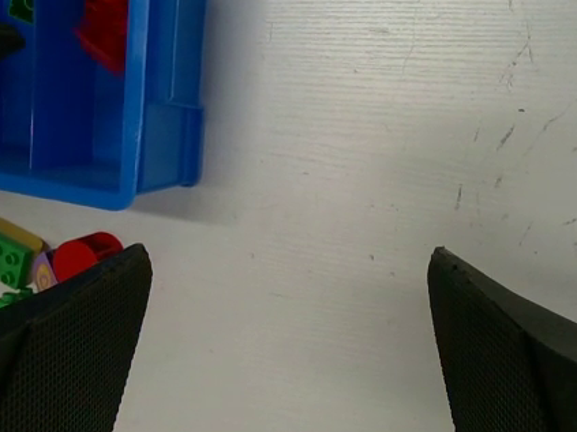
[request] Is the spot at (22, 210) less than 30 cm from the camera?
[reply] No.
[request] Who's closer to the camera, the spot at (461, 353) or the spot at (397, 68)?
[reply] The spot at (461, 353).
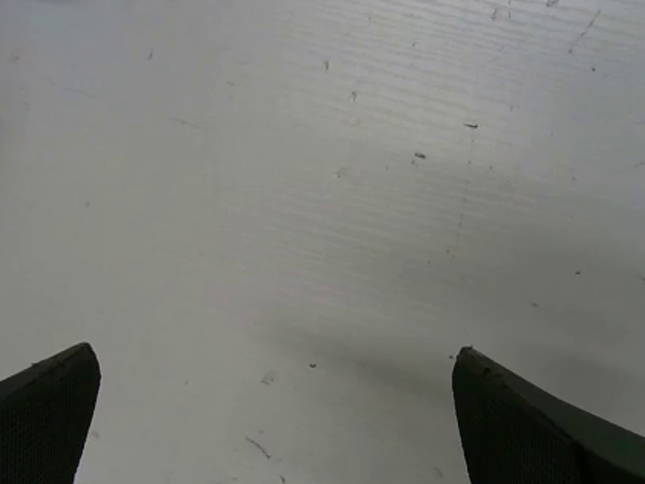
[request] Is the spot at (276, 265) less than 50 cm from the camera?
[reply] Yes.
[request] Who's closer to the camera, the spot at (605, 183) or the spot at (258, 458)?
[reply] The spot at (605, 183).
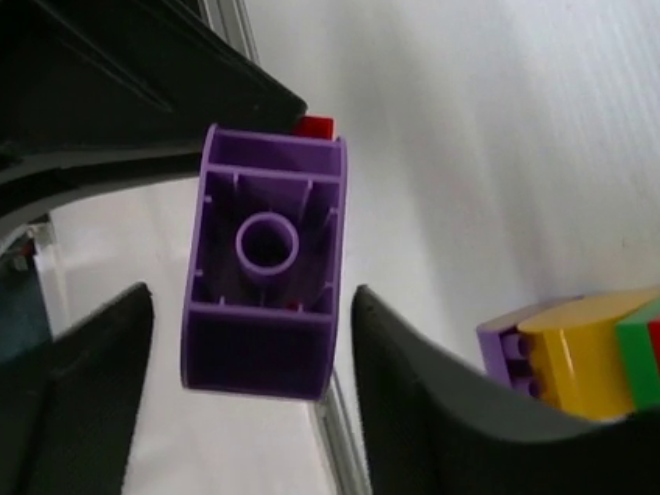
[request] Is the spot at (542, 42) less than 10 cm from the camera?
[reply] No.
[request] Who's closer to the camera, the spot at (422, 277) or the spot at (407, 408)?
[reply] The spot at (407, 408).
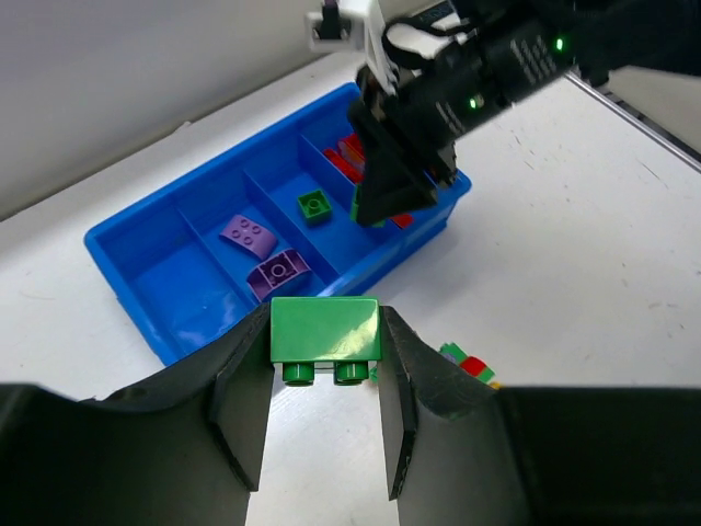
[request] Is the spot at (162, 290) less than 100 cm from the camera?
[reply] Yes.
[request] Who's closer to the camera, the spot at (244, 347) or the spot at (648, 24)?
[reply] The spot at (244, 347).
